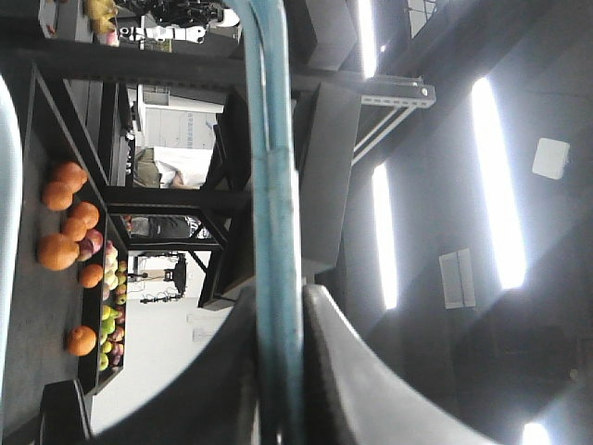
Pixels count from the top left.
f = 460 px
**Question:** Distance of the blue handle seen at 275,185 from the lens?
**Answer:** ~9.8 centimetres

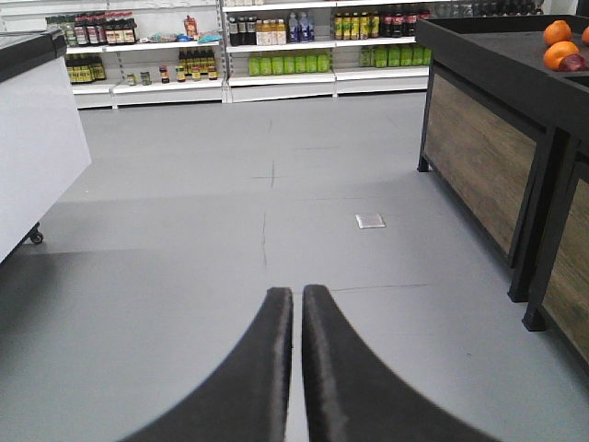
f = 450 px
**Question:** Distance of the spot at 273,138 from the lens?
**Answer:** ~310.1 centimetres

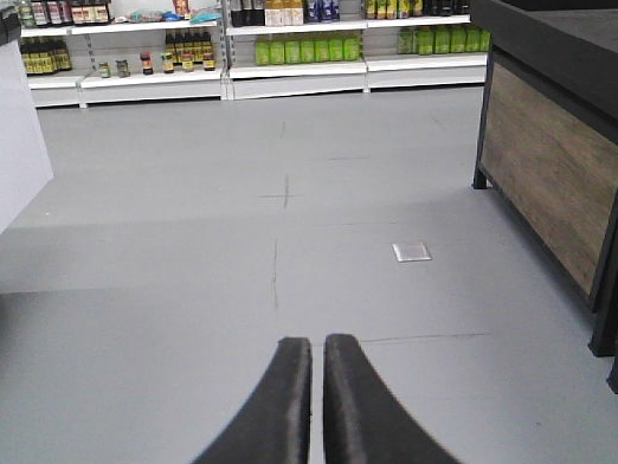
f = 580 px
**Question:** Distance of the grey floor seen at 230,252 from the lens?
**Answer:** ~211.0 centimetres

